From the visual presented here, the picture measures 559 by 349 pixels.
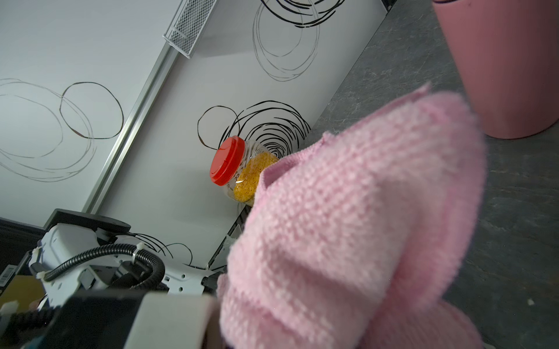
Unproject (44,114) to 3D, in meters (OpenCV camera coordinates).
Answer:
(-0.499, -0.121, 0.423)

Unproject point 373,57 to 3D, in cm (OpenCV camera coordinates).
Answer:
(25.1, -27.2, 48.7)

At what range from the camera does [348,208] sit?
4.1cm

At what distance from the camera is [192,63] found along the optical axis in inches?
18.93

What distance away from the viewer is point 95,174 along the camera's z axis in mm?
496

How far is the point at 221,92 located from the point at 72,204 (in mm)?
471

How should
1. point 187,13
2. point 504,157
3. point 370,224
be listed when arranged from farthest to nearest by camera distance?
point 187,13, point 504,157, point 370,224

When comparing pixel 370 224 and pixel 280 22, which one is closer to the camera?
pixel 370 224

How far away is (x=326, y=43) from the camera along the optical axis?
56.4cm

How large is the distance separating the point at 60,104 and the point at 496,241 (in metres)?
0.77

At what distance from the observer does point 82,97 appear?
434 mm

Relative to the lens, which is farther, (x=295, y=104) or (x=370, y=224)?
(x=295, y=104)

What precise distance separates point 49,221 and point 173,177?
0.926ft

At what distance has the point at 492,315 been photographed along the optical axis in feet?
0.63

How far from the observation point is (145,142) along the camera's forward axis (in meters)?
0.51

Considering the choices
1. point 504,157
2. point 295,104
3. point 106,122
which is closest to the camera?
point 504,157

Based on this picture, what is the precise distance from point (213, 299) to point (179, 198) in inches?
23.52

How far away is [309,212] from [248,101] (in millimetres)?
556

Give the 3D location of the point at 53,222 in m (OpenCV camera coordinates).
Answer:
(-0.332, 0.069, 0.293)

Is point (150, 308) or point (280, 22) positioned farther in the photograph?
point (280, 22)

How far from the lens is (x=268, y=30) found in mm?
508

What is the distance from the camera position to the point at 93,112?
1.471ft

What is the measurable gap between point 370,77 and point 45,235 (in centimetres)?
65.4
